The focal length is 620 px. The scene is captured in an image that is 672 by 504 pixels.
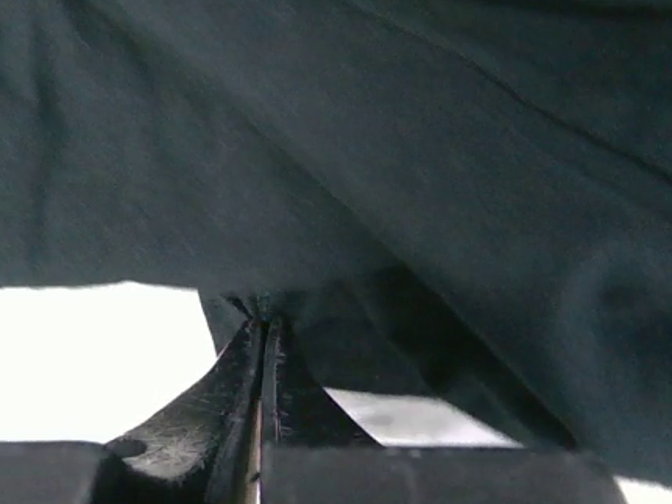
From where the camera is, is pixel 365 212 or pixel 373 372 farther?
pixel 373 372

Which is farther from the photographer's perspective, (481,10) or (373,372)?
(373,372)

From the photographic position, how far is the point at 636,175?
0.121 m

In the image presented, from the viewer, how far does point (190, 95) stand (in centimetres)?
13.0

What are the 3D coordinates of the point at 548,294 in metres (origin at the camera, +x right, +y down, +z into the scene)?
(0.039, 0.008, 0.116)

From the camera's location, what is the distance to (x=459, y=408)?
0.147 metres

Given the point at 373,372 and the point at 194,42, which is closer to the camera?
the point at 194,42

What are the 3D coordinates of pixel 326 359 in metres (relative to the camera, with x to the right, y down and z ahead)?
(-0.002, 0.026, 0.149)

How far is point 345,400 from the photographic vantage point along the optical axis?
0.157 m

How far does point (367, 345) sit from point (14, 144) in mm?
94

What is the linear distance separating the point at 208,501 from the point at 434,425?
11.7 centimetres

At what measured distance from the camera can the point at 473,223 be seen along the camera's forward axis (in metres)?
0.116

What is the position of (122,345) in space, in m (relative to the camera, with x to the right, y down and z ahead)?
(-0.056, 0.025, 0.156)

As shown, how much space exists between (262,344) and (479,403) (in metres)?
0.054

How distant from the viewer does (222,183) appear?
0.431ft

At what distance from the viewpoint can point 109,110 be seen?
0.431 ft

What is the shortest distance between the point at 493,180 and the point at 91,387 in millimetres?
117

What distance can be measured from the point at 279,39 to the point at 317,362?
0.247 feet

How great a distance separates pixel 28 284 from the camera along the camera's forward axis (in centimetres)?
14.4

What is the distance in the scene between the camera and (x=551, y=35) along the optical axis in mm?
117
